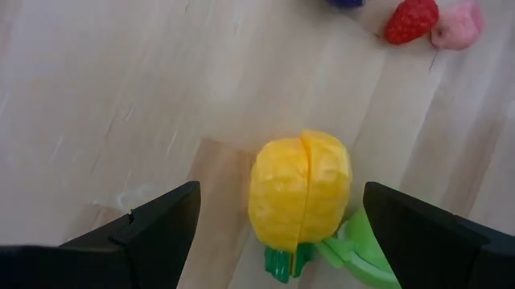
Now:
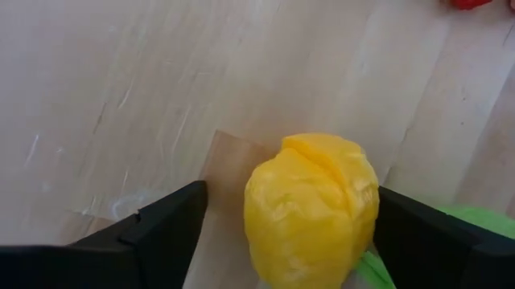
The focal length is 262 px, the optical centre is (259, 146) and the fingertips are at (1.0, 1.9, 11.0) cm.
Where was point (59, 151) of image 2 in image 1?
[75, 153]
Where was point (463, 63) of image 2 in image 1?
[399, 84]
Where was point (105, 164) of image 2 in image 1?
[113, 164]
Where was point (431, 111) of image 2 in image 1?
[377, 116]
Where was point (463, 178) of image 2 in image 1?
[406, 169]
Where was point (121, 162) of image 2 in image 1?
[125, 163]
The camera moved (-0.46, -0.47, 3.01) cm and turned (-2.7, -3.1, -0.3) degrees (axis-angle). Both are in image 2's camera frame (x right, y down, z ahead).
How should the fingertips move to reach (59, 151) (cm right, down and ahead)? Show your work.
Same point in image 1: (75, 153)
Lens distortion: small
Corrected for the turn = (75, 153) rotated by (2.7, 3.1, 0.3) degrees = (95, 140)
Shift in x = 95 - 59 = 36 px
Pixels from centre = 95 - 259 = -164 px
Depth = (focal length * move right - pixels from centre * move ahead) / shift = (262 * (-0.46) - (-164) * 3.01) / 36 = (-120.52 - (-493.64)) / 36 = 373.12 / 36 = 10.4 cm
Right of the camera ≈ -8.1 cm
Down from the camera ≈ 0.2 cm
Offset = (right, down, depth) - fingertips = (-8.1, 0.2, 10.4) - (1.0, 1.9, 11.0) = (-9.1, -1.7, -0.6) cm
Would closing now pinch that exact spot? no
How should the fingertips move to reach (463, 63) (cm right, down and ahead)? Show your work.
Same point in image 1: (399, 84)
Lens distortion: small
Corrected for the turn = (399, 84) rotated by (2.7, 3.1, 0.3) degrees = (420, 69)
Shift in x = 420 - 463 = -43 px
Pixels from centre = 420 - 259 = 161 px
Depth = (focal length * move right - pixels from centre * move ahead) / shift = (262 * (-0.46) - 161 * 3.01) / (-43) = (-120.52 - 484.61) / (-43) = -605.13 / (-43) = 14.1 cm
Right of the camera ≈ 11.2 cm
Down from the camera ≈ -4.6 cm
Offset = (right, down, depth) - fingertips = (11.2, -4.6, 14.1) - (1.0, 1.9, 11.0) = (10.2, -6.5, 3.1) cm
Would closing now pinch that exact spot? no
